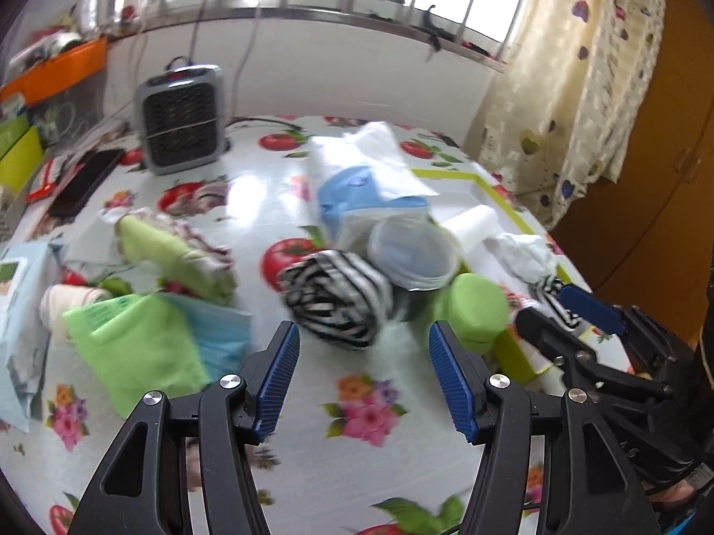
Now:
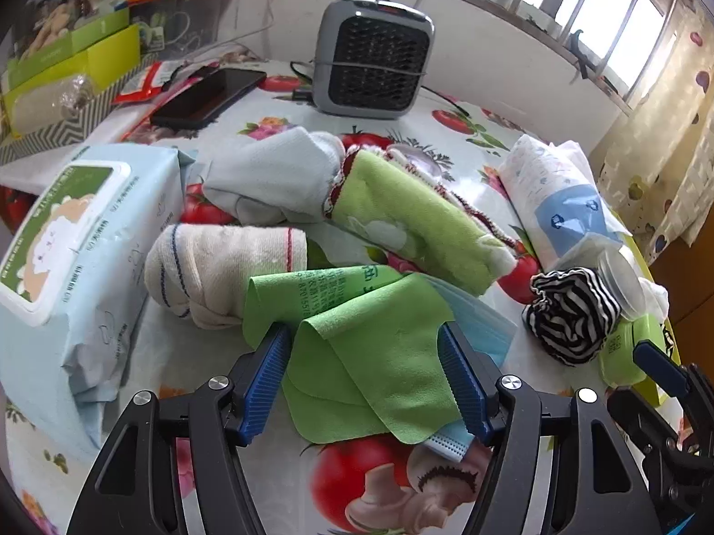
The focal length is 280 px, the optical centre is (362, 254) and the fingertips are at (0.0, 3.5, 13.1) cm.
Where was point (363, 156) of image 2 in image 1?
[125, 220]
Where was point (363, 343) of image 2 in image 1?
[125, 346]
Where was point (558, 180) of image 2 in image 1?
[327, 171]
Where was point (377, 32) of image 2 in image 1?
[170, 100]
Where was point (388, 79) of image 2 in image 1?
[191, 133]
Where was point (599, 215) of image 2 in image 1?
[369, 189]
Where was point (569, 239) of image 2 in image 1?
[335, 223]
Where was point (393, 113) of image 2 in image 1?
[208, 157]
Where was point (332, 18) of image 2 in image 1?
[138, 102]
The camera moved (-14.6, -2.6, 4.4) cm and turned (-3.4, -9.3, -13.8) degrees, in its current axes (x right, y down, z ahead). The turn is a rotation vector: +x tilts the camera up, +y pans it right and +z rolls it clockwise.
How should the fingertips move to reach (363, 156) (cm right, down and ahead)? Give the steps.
Match in image 1: (125, 220)
Lens distortion: too large to triangulate
Depth ≈ 13.9 cm
Right of the camera ≈ 0.1 cm
Down from the camera ≈ -5.1 cm
Offset = (right, down, depth) − fingertips = (0.1, -5.1, 13.9) − (0.0, 3.5, 13.1) = (0.1, -8.6, 0.8) cm
Between the fingers? no
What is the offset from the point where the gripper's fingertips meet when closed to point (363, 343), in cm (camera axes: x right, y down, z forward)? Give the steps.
Match in image 1: (125, 346)
Lens distortion: too large to triangulate
Depth ≈ 11.9 cm
Right of the camera = (x − centre x) × depth / focal length = (363 − 362) × 11.9 / 280 = 0.0 cm
Down from the camera = (y − centre y) × depth / focal length = (343 − 254) × 11.9 / 280 = 3.8 cm
Offset = (right, down, depth) − fingertips = (0.0, 3.8, 11.9) − (0.0, 3.5, 13.1) = (0.0, 0.3, -1.2) cm
Between the fingers? yes
